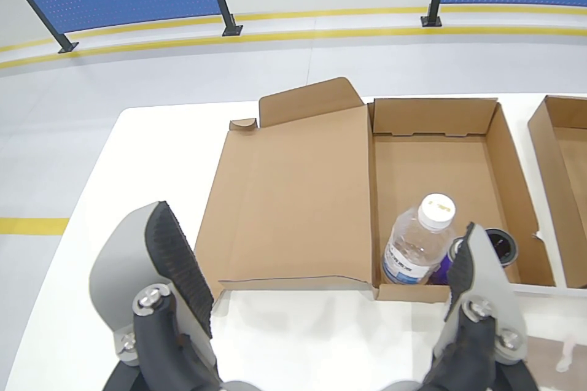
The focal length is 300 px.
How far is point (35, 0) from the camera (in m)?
2.03
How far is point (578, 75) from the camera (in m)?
1.74
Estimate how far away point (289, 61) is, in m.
1.97
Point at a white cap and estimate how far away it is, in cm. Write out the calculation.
Position in the image: (438, 208)
Opposite edges: (427, 229), (445, 195)
Size in the image = √((445 - 427)² + (229 - 195)²) = 38 px
Physical size ≈ 3.5 cm
Distance from the camera = focal length × physical size / size in the image = 300 × 3.5 / 38 = 27.6 cm
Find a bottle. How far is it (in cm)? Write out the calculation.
Position in the image: (421, 237)
Opposite edges: (394, 224), (444, 254)
Size in the image = √((444 - 394)² + (254 - 224)²) = 58 px
Physical size ≈ 6.0 cm
Distance from the camera = focal length × physical size / size in the image = 300 × 6.0 / 58 = 31.0 cm
